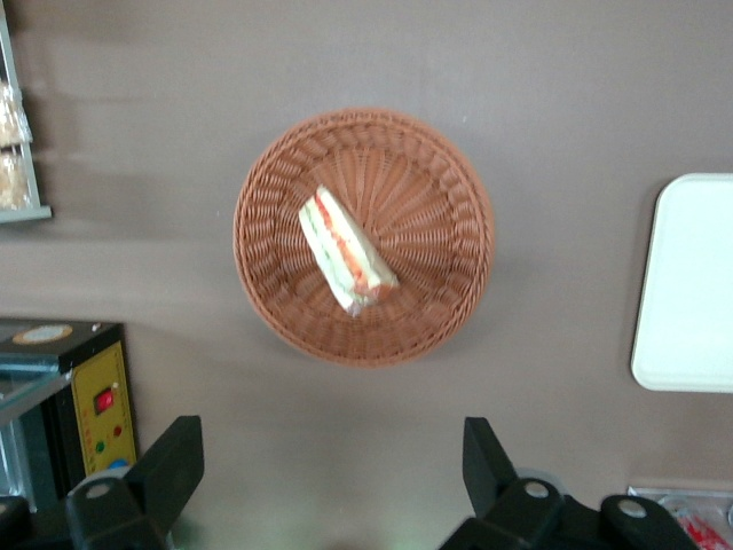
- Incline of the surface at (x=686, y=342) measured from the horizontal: 0°
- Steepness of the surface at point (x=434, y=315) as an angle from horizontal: 54°
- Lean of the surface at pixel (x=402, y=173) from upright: 88°
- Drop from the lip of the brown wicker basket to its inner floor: 4.7 cm
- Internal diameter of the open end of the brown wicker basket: 27.4 cm
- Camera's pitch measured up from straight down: 14°
